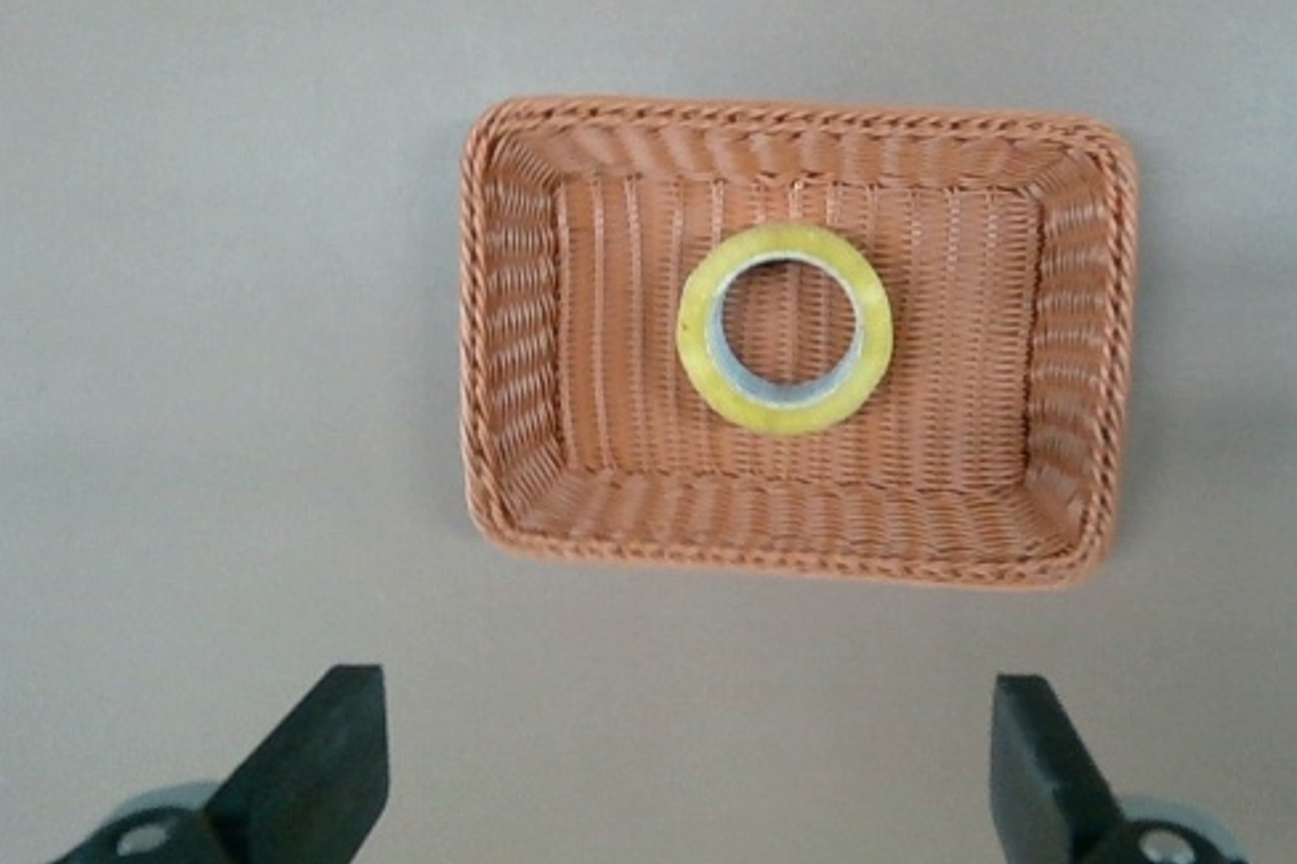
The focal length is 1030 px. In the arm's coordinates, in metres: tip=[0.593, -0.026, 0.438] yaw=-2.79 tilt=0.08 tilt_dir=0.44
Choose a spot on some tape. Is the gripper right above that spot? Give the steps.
Tape: at (769, 408)
Spot straight below the gripper: (797, 380)
Offset right in the image ≈ -0.014 m
Offset up in the image ≈ -0.011 m
Image right, in the arm's axes = (cos(yaw), sin(yaw)) = (cos(-2.79), sin(-2.79)) = (-0.939, -0.344)
Image up, in the arm's axes = (-sin(yaw), cos(yaw)) = (0.344, -0.939)
Move = offset right · image right + offset up · image up = -0.014 · (-0.939, -0.344) + (-0.011) · (0.344, -0.939) = (0.009, 0.015) m
Goal = tip + move = (0.593, -0.026) + (0.009, 0.015) = (0.602, -0.011) m
Distance to move = √(0.009² + 0.015²) = 0.017 m
Lined up (within 0.02 m)? 0.017 < 0.02, so yes
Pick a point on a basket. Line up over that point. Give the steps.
Basket: at (971, 474)
Spot straight below the gripper: (797, 380)
Offset right in the image ≈ 0.099 m
Offset up in the image ≈ -0.056 m
Image right, in the arm's axes = (cos(yaw), sin(yaw)) = (cos(-2.79), sin(-2.79)) = (-0.939, -0.344)
Image up, in the arm's axes = (-sin(yaw), cos(yaw)) = (0.344, -0.939)
Move = offset right · image right + offset up · image up = 0.099 · (-0.939, -0.344) + (-0.056) · (0.344, -0.939) = (-0.112, 0.019) m
Goal = tip + move = (0.593, -0.026) + (-0.112, 0.019) = (0.481, -0.007) m
Distance to move = √((-0.112)² + 0.019²) = 0.114 m
Lined up before the move (within 0.02 m)? 0.114 ≥ 0.02, so no
